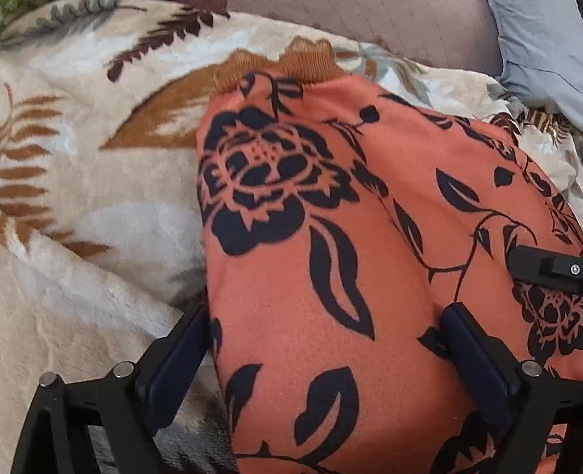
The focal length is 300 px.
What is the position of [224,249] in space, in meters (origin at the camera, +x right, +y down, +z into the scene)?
(-0.023, 0.004, 0.100)

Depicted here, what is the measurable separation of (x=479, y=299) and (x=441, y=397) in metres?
0.05

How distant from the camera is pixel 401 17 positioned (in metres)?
0.33

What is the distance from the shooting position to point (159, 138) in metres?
0.17

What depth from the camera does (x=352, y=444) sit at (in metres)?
0.06

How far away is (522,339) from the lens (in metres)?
0.10

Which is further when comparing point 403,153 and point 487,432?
point 403,153

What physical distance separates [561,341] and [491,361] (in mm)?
104

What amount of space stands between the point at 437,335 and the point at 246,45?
29.7 centimetres

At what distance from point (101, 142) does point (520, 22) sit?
0.54m

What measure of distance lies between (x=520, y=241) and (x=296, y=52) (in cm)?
16.2

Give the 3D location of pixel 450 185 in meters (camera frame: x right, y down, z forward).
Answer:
(0.083, -0.027, 0.140)

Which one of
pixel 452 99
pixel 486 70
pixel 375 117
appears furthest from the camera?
pixel 486 70

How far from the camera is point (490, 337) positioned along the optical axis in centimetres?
7.2

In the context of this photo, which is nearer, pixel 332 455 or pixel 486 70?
pixel 332 455

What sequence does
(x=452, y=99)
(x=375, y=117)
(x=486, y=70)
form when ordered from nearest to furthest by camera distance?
(x=375, y=117), (x=452, y=99), (x=486, y=70)

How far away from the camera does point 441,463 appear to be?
6.1cm

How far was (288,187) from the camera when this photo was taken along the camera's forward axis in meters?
0.10

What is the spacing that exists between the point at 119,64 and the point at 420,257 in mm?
279

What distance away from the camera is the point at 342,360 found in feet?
0.24

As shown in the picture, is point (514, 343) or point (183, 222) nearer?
point (514, 343)

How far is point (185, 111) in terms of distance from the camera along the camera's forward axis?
0.622 feet

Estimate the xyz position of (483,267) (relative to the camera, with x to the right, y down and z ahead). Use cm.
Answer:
(8.3, 1.4, 11.1)
